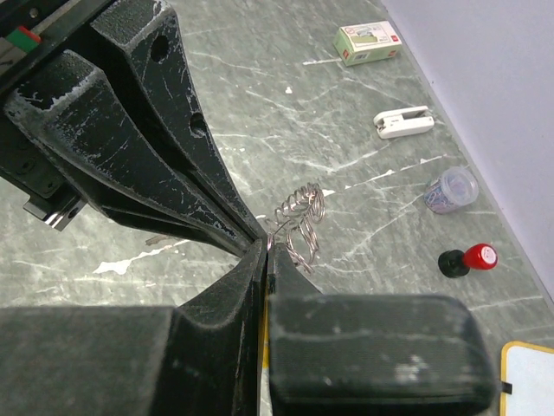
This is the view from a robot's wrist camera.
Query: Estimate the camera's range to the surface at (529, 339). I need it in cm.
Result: 51.2
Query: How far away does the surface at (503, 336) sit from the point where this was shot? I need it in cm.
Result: 50.1
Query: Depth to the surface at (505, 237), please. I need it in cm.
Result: 56.5
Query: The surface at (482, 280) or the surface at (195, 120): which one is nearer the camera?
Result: surface at (195, 120)
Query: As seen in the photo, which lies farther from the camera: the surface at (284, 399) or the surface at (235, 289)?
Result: surface at (235, 289)
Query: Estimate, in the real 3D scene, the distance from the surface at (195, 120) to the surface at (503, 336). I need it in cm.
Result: 56.8
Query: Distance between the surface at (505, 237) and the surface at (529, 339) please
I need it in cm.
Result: 15.8
